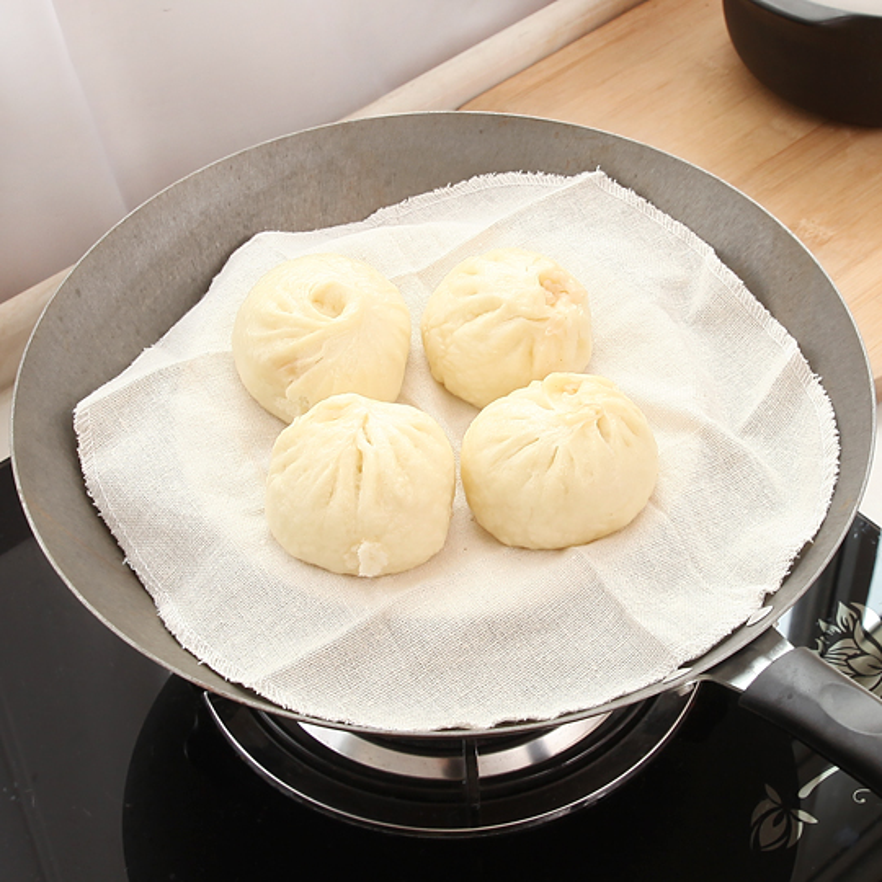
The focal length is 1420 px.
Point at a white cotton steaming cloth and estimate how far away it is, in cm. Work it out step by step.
Position in the image: (481, 583)
Opposite edges: (121, 544), (833, 420)
Size in the image = √((833 − 121)² + (544 − 420)²) = 723 px
Actual size ≈ 27.8 cm
Distance = focal length × actual size ÷ size in the image = 1420 × 27.8 ÷ 723 = 54.6 cm
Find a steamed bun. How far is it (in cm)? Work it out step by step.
Position in the image: (559, 463)
Opposite edges: (464, 489), (652, 436)
Size in the image = √((652 − 464)² + (489 − 436)²) = 195 px
Actual size ≈ 7.3 cm
Distance = focal length × actual size ÷ size in the image = 1420 × 7.3 ÷ 195 = 53.2 cm
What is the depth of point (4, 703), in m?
0.556
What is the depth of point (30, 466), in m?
0.536
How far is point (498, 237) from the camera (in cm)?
64.2
